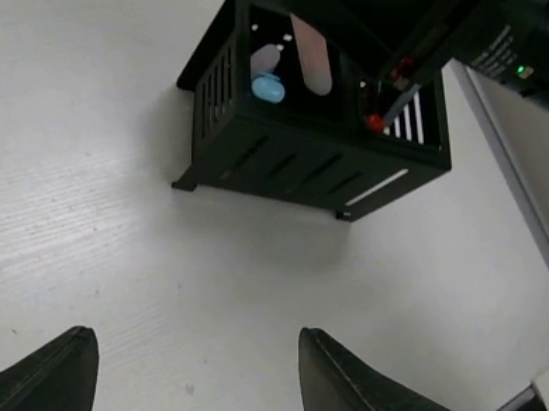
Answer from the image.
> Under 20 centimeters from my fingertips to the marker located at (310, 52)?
No
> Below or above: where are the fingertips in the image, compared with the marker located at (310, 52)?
Below
